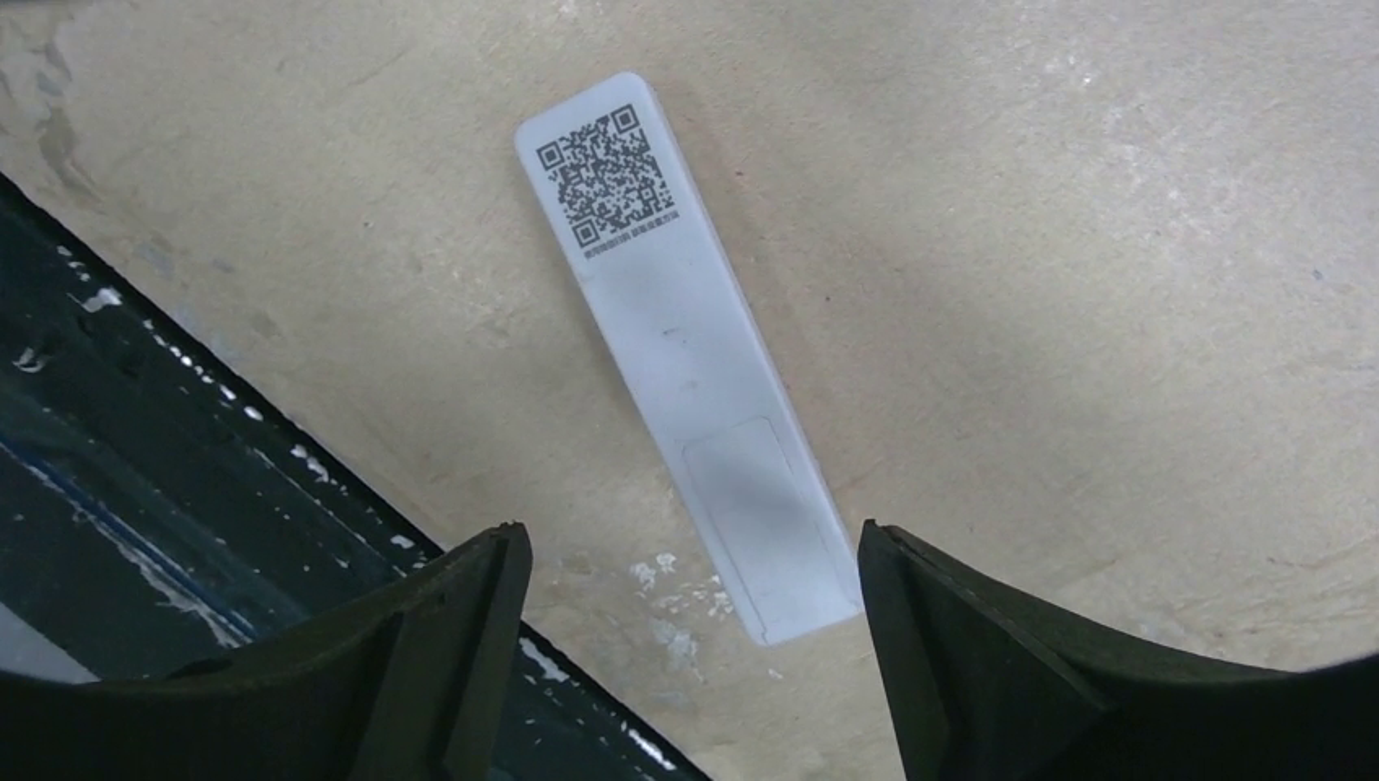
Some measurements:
> Tell me the distance from the camera to the tabletop located at (x=1106, y=246). (in centimeters)
18.1 centimeters
> How wide do my fingers need to spread to hold the remote control located at (x=682, y=391)? (in centimeters)
3.5 centimeters
> How far is the remote control located at (x=682, y=391) from me, looking through this camera? (in centimeters)
17.7 centimeters
> Along whichever side is longest, how long is the remote control located at (x=682, y=391)? (in centimeters)
14.8 centimeters
